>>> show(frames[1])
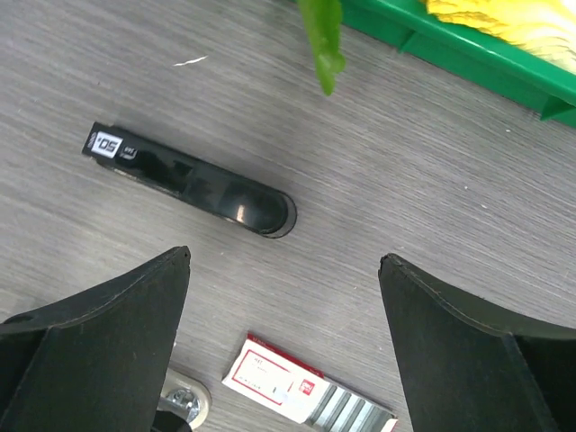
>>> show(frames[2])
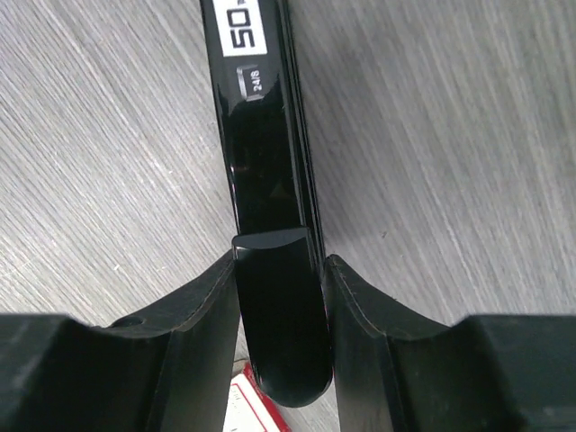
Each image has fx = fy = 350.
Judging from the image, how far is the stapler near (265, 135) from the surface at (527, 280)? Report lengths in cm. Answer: 15.9 cm.
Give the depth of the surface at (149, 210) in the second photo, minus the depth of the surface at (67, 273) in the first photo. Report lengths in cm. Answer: -9.4 cm.
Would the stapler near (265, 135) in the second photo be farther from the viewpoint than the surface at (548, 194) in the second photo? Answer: Nope.
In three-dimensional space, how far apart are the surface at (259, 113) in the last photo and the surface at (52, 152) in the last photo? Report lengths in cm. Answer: 10.6 cm.
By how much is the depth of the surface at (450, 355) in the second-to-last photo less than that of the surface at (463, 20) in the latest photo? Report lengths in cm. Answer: 5.3 cm.
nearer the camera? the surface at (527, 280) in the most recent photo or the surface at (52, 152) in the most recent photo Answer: The surface at (52, 152) in the most recent photo.
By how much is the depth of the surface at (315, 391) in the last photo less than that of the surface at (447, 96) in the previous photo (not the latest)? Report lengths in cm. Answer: 15.2 cm.
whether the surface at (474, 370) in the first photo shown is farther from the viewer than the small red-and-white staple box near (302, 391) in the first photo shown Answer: Nope.
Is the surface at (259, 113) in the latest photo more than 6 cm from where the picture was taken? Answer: Yep.
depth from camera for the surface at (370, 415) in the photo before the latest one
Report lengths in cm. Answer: 27.9 cm.
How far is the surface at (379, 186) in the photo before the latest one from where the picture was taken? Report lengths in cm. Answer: 27.6 cm.
